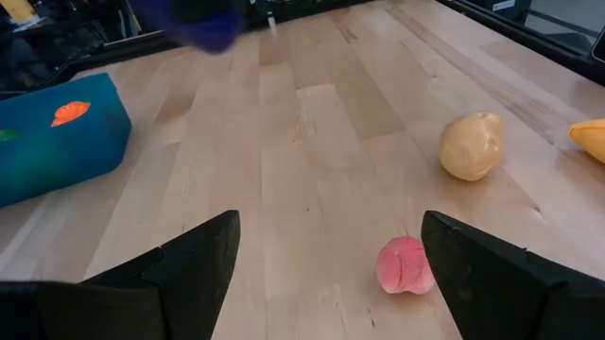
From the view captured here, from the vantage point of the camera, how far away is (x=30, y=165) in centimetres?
29.5

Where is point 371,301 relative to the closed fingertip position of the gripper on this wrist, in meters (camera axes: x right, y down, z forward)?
(0.028, 0.056, 0.067)

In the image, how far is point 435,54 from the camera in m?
0.39

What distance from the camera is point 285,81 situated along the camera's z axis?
40.9 cm

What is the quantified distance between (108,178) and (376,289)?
293mm

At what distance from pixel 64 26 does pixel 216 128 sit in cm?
185.3

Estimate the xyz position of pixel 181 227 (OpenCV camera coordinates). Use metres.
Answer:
(-0.100, 0.044, 0.249)

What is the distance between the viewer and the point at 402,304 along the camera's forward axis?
0.566ft

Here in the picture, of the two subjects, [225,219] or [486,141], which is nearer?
[225,219]

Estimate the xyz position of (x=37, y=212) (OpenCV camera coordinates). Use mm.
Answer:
(-264, 39, 299)

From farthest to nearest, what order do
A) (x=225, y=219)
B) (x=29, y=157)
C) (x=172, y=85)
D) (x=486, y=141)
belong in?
(x=172, y=85) → (x=29, y=157) → (x=486, y=141) → (x=225, y=219)

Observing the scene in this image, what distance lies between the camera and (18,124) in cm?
37.1

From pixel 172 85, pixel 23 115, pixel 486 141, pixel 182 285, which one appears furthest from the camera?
pixel 172 85

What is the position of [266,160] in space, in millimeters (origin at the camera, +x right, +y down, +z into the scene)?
(-37, -12, 292)

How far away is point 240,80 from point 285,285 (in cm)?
32.9

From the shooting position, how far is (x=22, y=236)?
0.907 feet

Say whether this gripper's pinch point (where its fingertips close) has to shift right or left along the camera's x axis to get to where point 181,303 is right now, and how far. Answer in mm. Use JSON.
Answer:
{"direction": "left", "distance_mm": 37}

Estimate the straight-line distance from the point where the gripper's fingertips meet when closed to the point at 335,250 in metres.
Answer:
0.10

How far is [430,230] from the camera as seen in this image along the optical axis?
0.331 feet

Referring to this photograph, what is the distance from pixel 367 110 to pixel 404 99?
42 millimetres

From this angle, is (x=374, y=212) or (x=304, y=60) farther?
(x=304, y=60)

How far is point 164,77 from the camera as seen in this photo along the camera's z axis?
1.662ft

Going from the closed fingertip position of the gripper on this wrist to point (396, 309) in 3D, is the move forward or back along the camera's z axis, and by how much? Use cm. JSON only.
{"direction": "forward", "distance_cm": 6.2}

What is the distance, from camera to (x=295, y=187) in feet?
0.85

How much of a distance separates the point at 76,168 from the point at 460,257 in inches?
14.21

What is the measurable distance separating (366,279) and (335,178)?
9.2 cm

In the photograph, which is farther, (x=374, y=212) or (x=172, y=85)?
(x=172, y=85)
